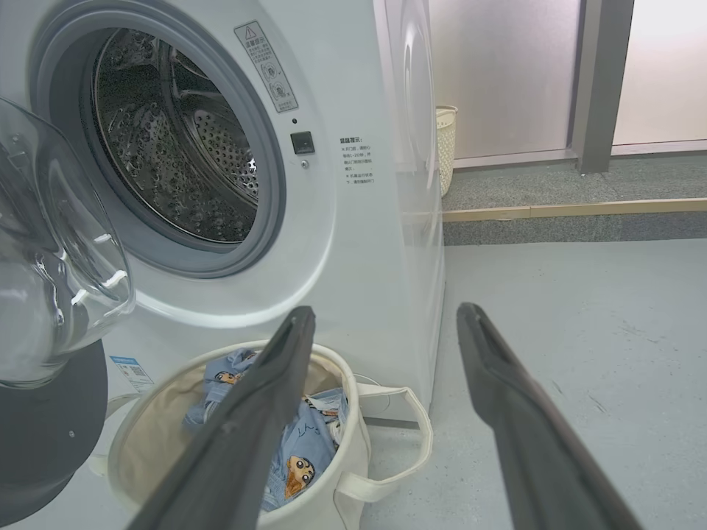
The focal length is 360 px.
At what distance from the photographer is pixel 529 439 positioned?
68 mm

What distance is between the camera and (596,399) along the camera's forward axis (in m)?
0.581

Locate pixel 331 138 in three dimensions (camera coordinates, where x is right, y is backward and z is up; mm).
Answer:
(-22, -364, 126)

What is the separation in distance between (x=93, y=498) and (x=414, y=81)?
32.73 inches

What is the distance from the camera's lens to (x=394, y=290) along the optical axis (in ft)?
1.468

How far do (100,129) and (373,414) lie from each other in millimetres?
589

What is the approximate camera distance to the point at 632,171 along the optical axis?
104.2 cm

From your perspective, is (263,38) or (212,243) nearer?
(263,38)

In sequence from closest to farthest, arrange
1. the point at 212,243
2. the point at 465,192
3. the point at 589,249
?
the point at 212,243 < the point at 589,249 < the point at 465,192

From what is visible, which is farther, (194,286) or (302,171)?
(194,286)

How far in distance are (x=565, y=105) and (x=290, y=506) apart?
1362mm

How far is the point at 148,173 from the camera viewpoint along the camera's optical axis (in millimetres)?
640

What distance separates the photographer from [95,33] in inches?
16.20

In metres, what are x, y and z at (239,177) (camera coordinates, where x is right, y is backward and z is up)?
(-0.257, -0.848, 0.199)

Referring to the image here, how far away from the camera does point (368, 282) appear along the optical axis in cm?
45.1

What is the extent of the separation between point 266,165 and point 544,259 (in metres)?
0.824

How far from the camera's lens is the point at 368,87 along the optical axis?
13.01 inches

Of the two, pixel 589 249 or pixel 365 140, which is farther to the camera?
pixel 589 249

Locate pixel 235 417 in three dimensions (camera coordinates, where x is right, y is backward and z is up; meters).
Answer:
(-0.023, -0.073, -0.030)

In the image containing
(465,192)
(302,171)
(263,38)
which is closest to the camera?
(263,38)

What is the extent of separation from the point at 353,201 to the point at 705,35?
1.284 m

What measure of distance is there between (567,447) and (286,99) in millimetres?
385

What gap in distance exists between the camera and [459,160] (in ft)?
4.314
